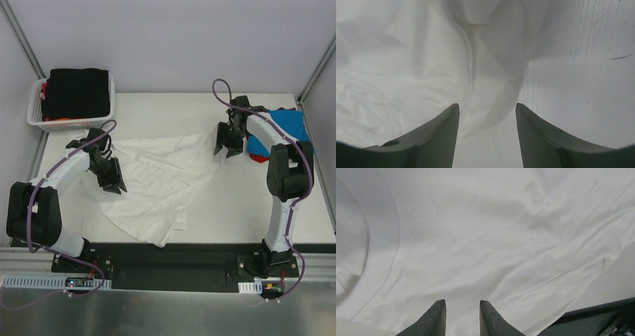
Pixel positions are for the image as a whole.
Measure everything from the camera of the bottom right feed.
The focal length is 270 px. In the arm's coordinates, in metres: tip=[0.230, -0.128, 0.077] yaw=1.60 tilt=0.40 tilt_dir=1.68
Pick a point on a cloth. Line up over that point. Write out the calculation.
Cloth: pixel (469, 210)
Spot straight below the gripper: (428, 239)
Error right in the picture ≈ 0.030 m
Error up in the picture ≈ 0.017 m
Picture right, in the arm's axes = (cos(yaw), sin(yaw)) = (cos(1.60), sin(1.60)) = (-0.029, 1.000)
Picture up, in the arm's axes = (-sin(yaw), cos(yaw)) = (-1.000, -0.029)
Move = error right * picture right + error up * picture up = 0.030 * (-0.029, 1.000) + 0.017 * (-1.000, -0.029) = (-0.018, 0.030) m
New position = tip + move = (0.230, -0.128) + (-0.018, 0.030) = (0.212, -0.098) m
Length of the move = sqrt((-0.018)^2 + 0.030^2) = 0.035 m
Lined up already (within 0.02 m)? 0.035 >= 0.02, so no
